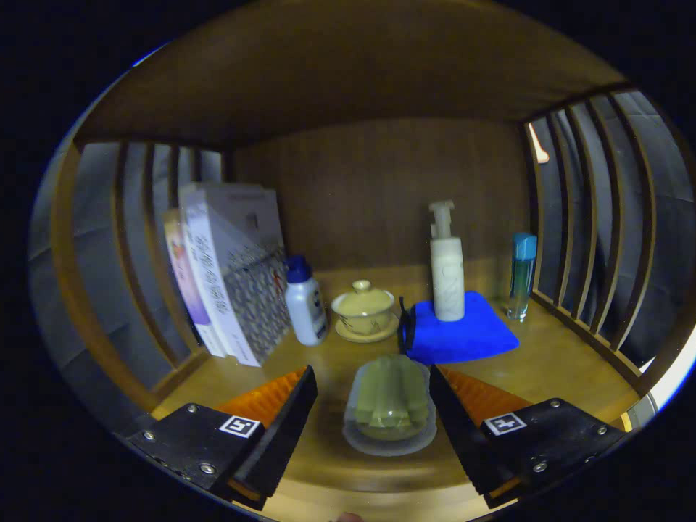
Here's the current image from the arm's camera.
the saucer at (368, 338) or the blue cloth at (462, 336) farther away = saucer
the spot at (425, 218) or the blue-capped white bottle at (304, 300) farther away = spot at (425, 218)
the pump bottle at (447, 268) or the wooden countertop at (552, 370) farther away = pump bottle
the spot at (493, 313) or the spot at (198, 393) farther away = spot at (493, 313)
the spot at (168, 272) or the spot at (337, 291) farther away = spot at (337, 291)
